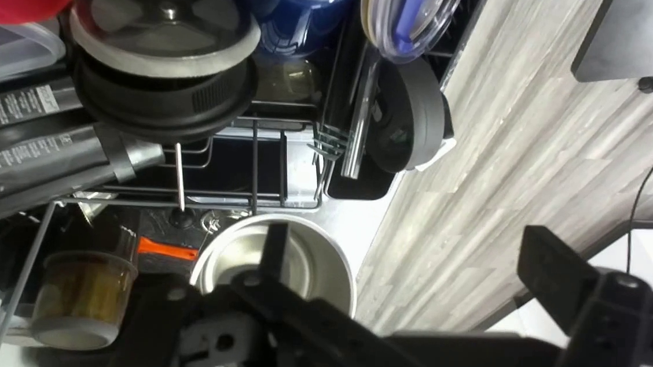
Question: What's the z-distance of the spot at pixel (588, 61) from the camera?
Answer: 54.0 cm

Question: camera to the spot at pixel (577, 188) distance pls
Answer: 248.2 cm

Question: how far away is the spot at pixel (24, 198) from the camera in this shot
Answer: 30.1 cm

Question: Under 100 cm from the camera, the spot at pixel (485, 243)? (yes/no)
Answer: No

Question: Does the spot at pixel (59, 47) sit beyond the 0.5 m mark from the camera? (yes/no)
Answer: No

